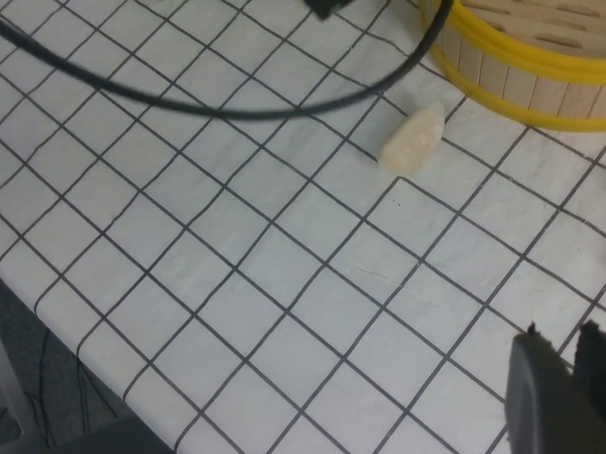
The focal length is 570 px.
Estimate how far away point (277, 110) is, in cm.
44.0
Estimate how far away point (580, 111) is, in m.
0.366
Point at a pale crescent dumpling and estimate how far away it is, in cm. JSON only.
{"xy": [412, 142], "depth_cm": 39.0}
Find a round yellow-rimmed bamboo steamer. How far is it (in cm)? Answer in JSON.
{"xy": [577, 65], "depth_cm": 33.1}
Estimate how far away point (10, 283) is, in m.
0.415
